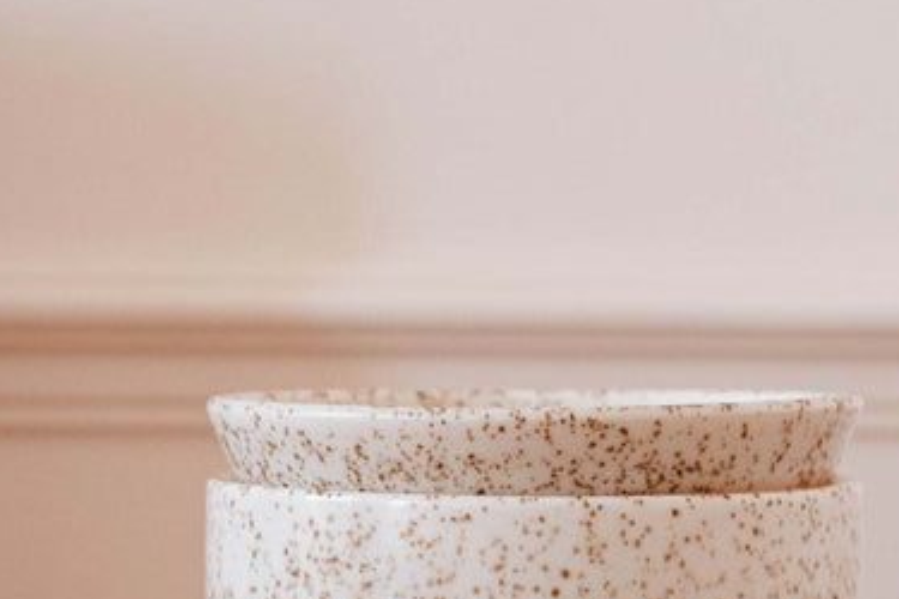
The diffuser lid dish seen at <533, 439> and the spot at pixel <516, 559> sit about seventeen millimetres from each other.
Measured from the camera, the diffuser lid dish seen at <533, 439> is four hundred fifty-six millimetres away.
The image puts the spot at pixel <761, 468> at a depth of four hundred sixty-nine millimetres.
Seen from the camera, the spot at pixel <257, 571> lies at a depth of four hundred seventy-four millimetres.
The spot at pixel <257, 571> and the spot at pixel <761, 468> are seventy-seven millimetres apart.
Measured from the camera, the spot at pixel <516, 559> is four hundred fifty-seven millimetres away.
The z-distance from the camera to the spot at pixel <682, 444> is four hundred sixty-one millimetres.
